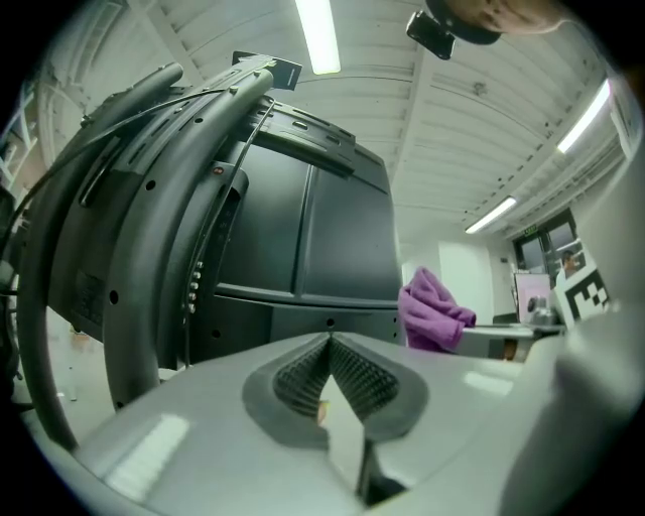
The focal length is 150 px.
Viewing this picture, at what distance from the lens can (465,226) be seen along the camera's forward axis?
2653 millimetres

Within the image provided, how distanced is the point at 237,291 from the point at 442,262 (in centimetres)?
343.7

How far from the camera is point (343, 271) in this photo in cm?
28.3

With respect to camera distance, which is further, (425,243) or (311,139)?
(425,243)

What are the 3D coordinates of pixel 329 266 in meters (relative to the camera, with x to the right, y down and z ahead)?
(0.007, 0.016, 0.273)

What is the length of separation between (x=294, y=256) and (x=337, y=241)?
0.093 metres

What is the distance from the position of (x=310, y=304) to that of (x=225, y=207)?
0.209 meters

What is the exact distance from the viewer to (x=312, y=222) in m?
0.284

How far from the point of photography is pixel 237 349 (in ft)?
0.553

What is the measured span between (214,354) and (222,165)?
0.281m

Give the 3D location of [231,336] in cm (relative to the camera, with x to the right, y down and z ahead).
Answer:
(-12.5, 10.5, 17.0)

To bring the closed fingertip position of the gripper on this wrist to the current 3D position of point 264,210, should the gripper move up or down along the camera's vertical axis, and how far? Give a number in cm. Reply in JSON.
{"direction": "up", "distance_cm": 13.6}

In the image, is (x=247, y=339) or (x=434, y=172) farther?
(x=434, y=172)

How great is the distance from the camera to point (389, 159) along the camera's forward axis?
1.695 m

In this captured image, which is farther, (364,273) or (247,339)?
(364,273)

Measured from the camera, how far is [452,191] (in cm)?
193.8

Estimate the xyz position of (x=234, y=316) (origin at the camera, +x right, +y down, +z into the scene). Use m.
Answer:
(-0.122, 0.080, 0.179)

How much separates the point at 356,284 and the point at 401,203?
2.729 m

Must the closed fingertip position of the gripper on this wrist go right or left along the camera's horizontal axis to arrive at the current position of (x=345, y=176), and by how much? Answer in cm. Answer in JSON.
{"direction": "right", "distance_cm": 3.0}

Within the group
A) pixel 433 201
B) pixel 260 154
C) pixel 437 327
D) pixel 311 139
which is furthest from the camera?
pixel 433 201

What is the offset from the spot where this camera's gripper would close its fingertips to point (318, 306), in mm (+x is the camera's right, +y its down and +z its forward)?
(-18, 27, 131)

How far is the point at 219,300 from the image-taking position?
17.7 cm

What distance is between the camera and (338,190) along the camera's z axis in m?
0.338

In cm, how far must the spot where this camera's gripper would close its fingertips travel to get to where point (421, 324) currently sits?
9.4

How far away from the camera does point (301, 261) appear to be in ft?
0.827

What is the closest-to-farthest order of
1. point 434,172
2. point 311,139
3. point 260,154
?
point 311,139 < point 260,154 < point 434,172

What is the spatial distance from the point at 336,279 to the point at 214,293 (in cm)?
19.5
